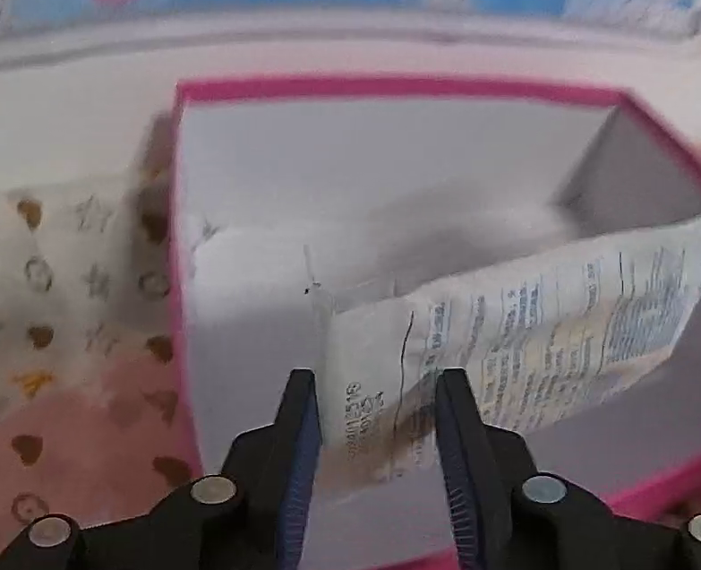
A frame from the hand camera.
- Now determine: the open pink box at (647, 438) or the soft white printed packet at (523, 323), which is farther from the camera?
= open pink box
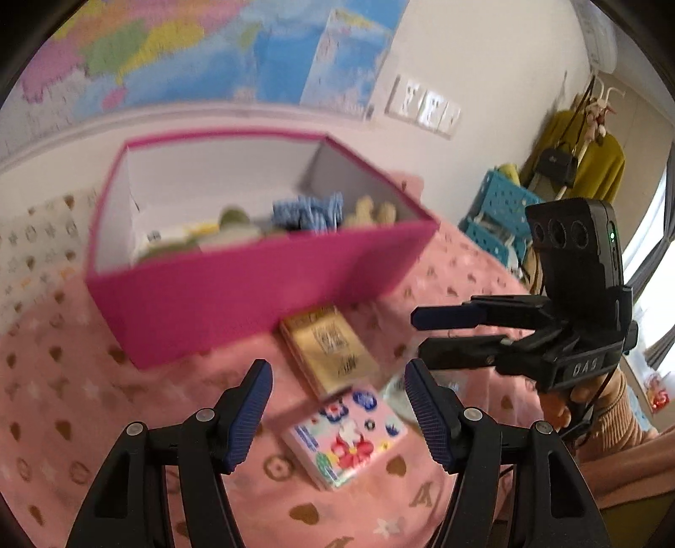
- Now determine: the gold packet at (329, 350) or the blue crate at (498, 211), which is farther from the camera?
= blue crate
